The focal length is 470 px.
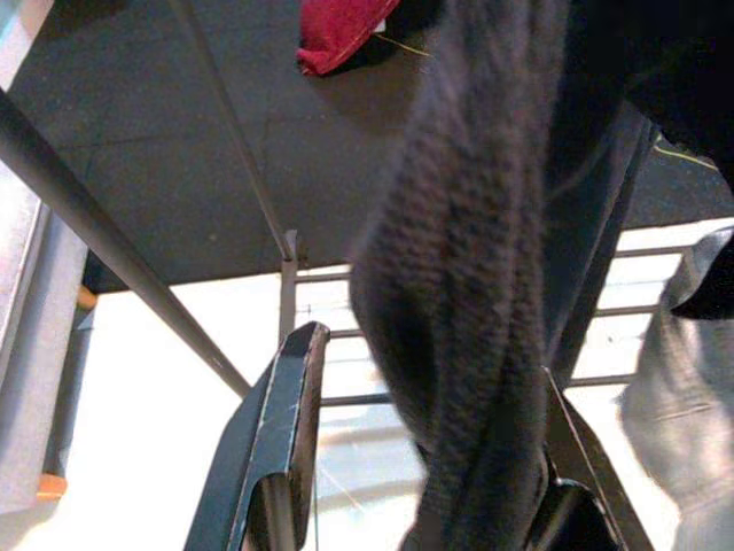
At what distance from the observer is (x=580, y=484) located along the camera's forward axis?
65mm

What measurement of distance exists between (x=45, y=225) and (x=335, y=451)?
1.913ft

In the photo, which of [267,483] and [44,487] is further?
[44,487]

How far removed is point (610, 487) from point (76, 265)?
91.1 cm

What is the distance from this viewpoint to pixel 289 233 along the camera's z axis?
864 mm

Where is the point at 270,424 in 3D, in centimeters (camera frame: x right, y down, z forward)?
(-1.6, 2.4, 7.6)

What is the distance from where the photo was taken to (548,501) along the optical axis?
6.8cm

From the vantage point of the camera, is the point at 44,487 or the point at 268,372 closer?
the point at 268,372

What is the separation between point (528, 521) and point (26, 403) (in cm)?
77.6

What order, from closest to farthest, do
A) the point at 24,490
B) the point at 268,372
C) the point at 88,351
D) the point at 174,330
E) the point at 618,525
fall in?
the point at 618,525, the point at 268,372, the point at 174,330, the point at 24,490, the point at 88,351

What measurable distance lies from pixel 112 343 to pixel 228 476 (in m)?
0.97

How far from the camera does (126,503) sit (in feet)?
2.50

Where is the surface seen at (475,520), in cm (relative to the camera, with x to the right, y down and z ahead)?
(1.5, 3.6, 6.8)

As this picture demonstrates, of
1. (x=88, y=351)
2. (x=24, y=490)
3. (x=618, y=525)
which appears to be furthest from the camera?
(x=88, y=351)

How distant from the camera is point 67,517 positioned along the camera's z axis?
75.6cm

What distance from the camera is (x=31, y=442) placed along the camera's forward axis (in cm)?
64.7

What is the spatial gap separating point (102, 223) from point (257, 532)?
28.3 centimetres

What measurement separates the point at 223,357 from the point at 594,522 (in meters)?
0.41

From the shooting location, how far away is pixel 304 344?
0.09 metres

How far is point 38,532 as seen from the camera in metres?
0.75

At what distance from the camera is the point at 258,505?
2.63 inches

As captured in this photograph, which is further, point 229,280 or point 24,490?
point 229,280

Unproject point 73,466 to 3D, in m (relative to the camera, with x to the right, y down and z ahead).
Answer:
(-0.507, 0.328, 0.794)
